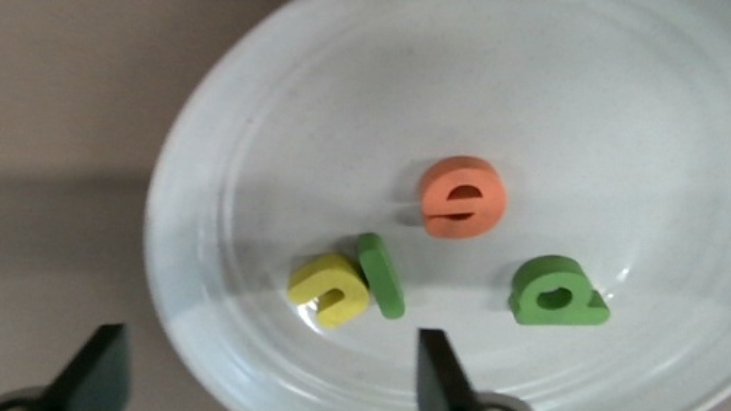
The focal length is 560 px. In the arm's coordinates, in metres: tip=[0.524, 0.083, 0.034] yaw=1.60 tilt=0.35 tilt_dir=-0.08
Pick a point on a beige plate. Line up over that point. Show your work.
Beige plate: pixel (283, 156)
Spot straight below the gripper: (284, 278)
Offset right in the image ≈ 0.000 m
Offset up in the image ≈ 0.046 m
Image right, in the arm's axes = (cos(yaw), sin(yaw)) = (cos(1.60), sin(1.60)) = (-0.029, 1.000)
Image up, in the arm's axes = (-sin(yaw), cos(yaw)) = (-1.000, -0.029)
Move = offset right × image right + offset up × image up = 0.000 × (-0.029, 1.000) + 0.046 × (-1.000, -0.029) = (-0.046, -0.001) m
New position = tip + move = (0.524, 0.083) + (-0.046, -0.001) = (0.478, 0.082) m
Length of the move = √((-0.046)² + (-0.001)²) = 0.046 m
Lined up before moving (within 0.02 m)? 0.046 ≥ 0.02, so no
